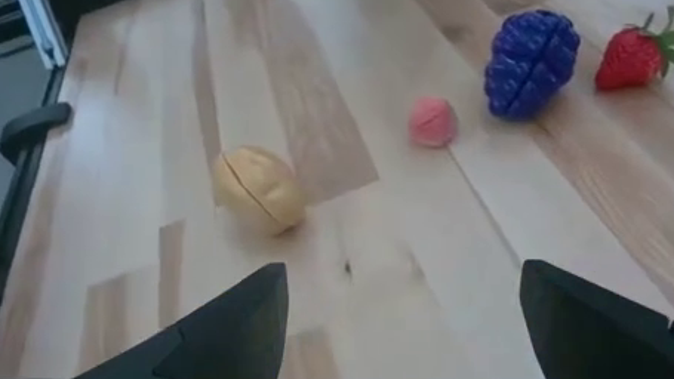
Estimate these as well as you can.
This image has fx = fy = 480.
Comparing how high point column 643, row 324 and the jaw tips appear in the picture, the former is lower.
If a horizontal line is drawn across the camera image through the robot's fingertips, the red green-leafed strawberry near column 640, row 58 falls above it.
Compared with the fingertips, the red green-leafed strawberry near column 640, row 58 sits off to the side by 15 centimetres right.
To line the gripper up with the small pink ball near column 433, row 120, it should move 3 centimetres right and 0 centimetres up.
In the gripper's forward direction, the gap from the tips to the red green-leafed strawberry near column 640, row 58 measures 18 centimetres.
